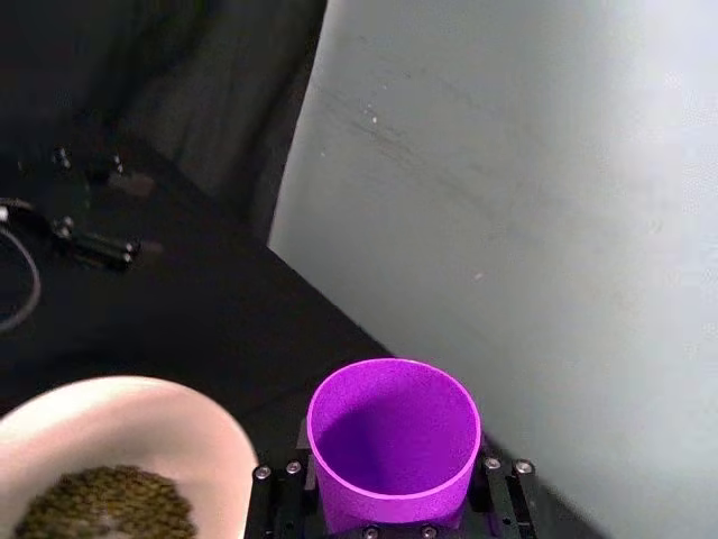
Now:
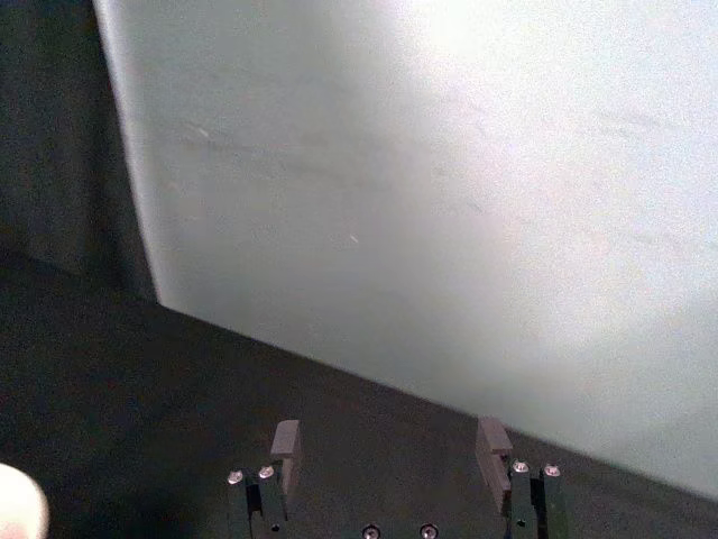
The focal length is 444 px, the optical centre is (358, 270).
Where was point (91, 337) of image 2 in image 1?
[239, 280]
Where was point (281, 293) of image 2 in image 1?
[381, 294]
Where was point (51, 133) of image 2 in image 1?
[242, 71]
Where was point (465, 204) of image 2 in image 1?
[609, 291]
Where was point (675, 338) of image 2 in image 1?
out of view
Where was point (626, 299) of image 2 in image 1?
out of view
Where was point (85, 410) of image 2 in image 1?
[232, 353]
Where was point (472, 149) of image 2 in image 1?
[643, 243]
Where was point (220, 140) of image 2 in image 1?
[388, 134]
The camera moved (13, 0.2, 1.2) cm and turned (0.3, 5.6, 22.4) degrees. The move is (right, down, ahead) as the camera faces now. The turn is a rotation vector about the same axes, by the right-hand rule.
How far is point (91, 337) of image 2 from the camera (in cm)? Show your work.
Same point in image 1: (239, 280)
Lens distortion: small
Corrected for the turn = (239, 280) rotated by (-0.3, -5.6, -22.4) degrees = (206, 337)
Parallax in x = 206 - 91 = 115 px
Pixels from centre = 206 - 358 = -152 px
Depth = (focal length · move right - pixels from centre · move ahead) / parallax = (444 · 13 - (-152) · 1.2) / 115 = (5772 - (-182.4)) / 115 = 5954.4 / 115 = 51.8 cm
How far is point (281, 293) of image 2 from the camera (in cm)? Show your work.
Same point in image 1: (381, 294)
Lens distortion: small
Corrected for the turn = (381, 294) rotated by (-0.3, -5.6, -22.4) degrees = (347, 294)
Parallax in x = 347 - 281 = 66 px
Pixels from centre = 347 - 358 = -11 px
Depth = (focal length · move right - pixels from centre · move ahead) / parallax = (444 · 13 - (-11) · 1.2) / 66 = (5772 - (-13.2)) / 66 = 5785.2 / 66 = 87.7 cm
